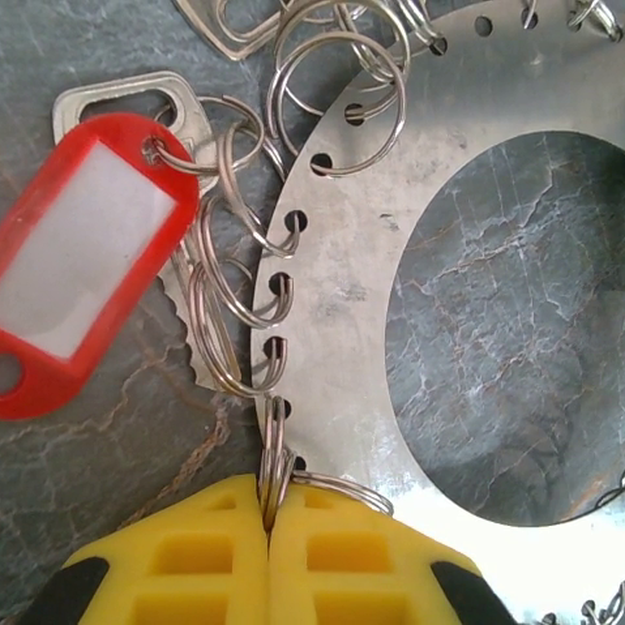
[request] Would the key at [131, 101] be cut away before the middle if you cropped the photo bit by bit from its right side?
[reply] no
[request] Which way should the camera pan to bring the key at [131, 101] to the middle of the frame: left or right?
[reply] left
